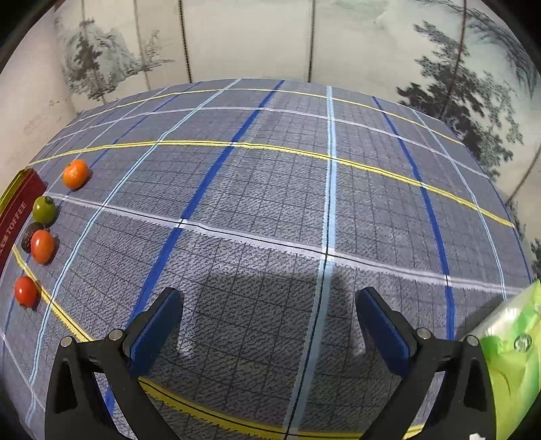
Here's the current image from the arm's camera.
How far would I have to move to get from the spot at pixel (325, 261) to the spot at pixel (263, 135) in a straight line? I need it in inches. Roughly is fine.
Around 6 inches
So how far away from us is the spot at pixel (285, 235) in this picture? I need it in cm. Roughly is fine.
Around 14 centimetres
